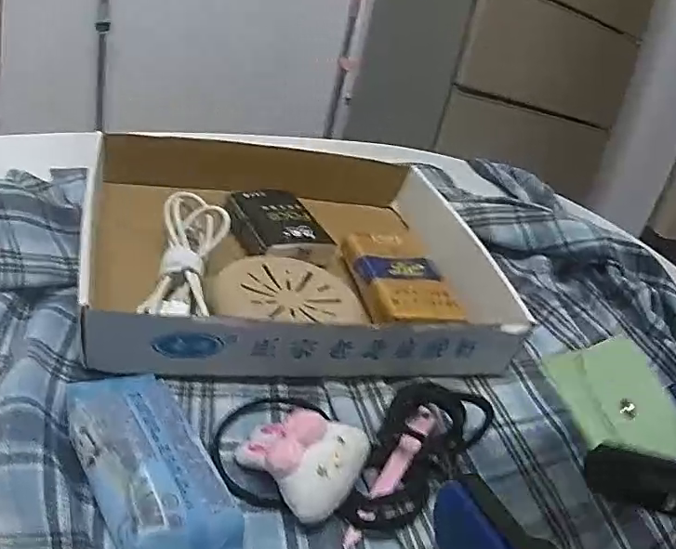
Prompt: Could you check if pixel x=271, y=463 is closer to the camera than 3.8 inches? Return a boolean.
Response: false

Prompt: Pixel x=371, y=421 or pixel x=406, y=123, which one's closer?
Response: pixel x=371, y=421

Prompt: If I'm looking through this camera, how far away is pixel x=285, y=202?
Response: 14.7 inches

Prompt: Please report the distance between the lens and pixel x=540, y=452.
Response: 11.2 inches

Prompt: Looking from the camera, how much further away is pixel x=364, y=120 than pixel x=204, y=476?
Response: 52.4 inches

Prompt: How far is pixel x=364, y=120 located from pixel x=285, y=202?
Response: 47.6 inches

